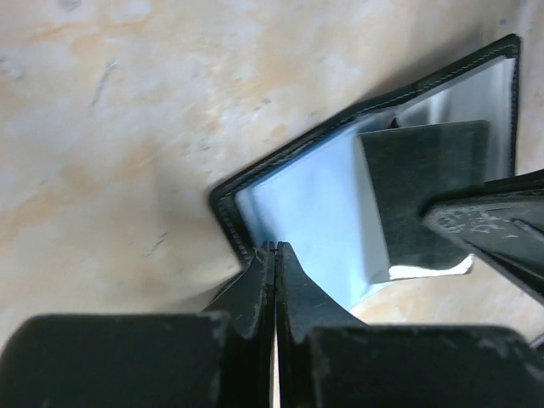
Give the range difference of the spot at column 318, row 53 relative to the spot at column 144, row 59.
2.8 cm.

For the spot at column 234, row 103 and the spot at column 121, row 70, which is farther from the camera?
The spot at column 234, row 103.

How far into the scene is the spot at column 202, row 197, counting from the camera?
13.8 cm.

